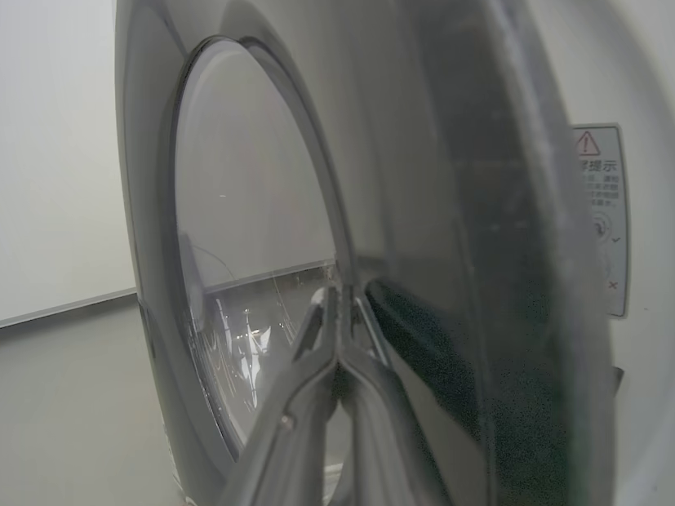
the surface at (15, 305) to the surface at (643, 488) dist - 135.9 centimeters
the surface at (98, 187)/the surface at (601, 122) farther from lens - the surface at (98, 187)
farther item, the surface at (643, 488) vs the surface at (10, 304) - the surface at (10, 304)
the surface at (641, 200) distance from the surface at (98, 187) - 130.3 centimeters
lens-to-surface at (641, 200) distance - 13.3 centimeters
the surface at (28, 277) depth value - 109.2 centimeters
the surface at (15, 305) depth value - 108.3 centimeters
